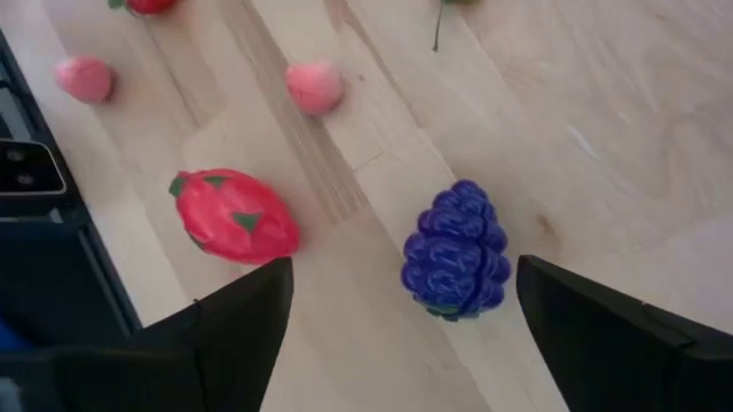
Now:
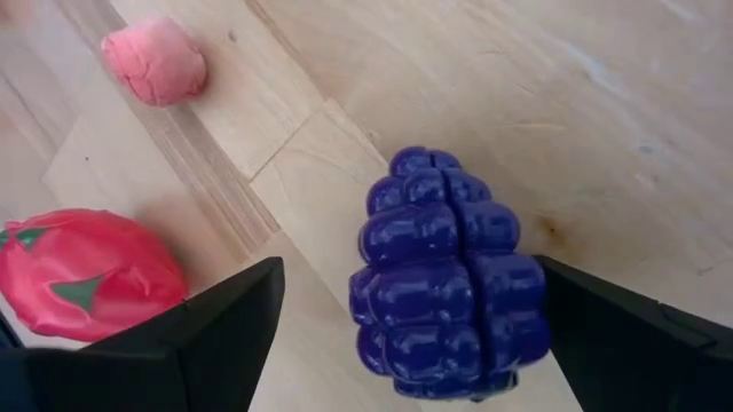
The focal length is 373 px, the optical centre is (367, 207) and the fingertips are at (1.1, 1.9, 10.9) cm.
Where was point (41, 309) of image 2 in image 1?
[217, 228]
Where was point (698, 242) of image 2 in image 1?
[625, 241]
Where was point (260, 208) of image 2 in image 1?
[357, 189]
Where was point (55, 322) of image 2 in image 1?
[225, 238]
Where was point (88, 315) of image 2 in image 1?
[249, 236]
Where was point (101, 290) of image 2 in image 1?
[261, 222]
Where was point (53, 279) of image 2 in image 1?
[232, 209]
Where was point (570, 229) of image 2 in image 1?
[557, 225]
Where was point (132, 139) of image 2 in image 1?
[266, 130]
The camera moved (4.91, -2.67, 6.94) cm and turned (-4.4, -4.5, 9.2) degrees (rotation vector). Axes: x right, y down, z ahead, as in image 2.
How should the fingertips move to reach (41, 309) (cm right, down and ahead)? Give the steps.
In image 1: (217, 228)
Lens distortion: small
Corrected for the turn = (217, 228) rotated by (4.4, 4.5, -9.2) degrees = (253, 220)
Disparity in x = 253 - 41 = 212 px
Pixels from centre = 253 - 367 = -114 px
Depth = (focal length * move right - pixels from centre * move ahead) / disparity = (373 * 4.91 - (-114) * 6.94) / 212 = (1831.43 - (-791.16)) / 212 = 2622.59 / 212 = 12.4 cm
Right of the camera ≈ -11.0 cm
Down from the camera ≈ 3.4 cm
From the fingertips = (right, down, depth) - fingertips = (-11.0, 3.4, 12.4) - (1.1, 1.9, 10.9) = (-12.1, 1.5, 1.5) cm
Between the fingers? no
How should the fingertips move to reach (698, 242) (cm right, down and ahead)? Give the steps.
In image 1: (625, 241)
Lens distortion: small
Corrected for the turn = (625, 241) rotated by (4.4, 4.5, -9.2) degrees = (671, 167)
Disparity in y = 167 - 242 = -75 px
Pixels from centre = 167 - 207 = -40 px
Depth = (focal length * move down - pixels from centre * move ahead) / disparity = (373 * (-2.67) - (-40) * 6.94) / (-75) = (-995.91 - (-277.6)) / (-75) = -718.31 / (-75) = 9.6 cm
Right of the camera = (x - centre x) * depth / focal length = (698 - 367) * 9.6 / 373 = 8.5 cm
Down from the camera = (y - centre y) * depth / focal length = (242 - 207) * 9.6 / 373 = 0.9 cm
From the fingertips = (right, down, depth) - fingertips = (8.5, 0.9, 9.6) - (1.1, 1.9, 10.9) = (7.4, -1.0, -1.3) cm
Between the fingers? no
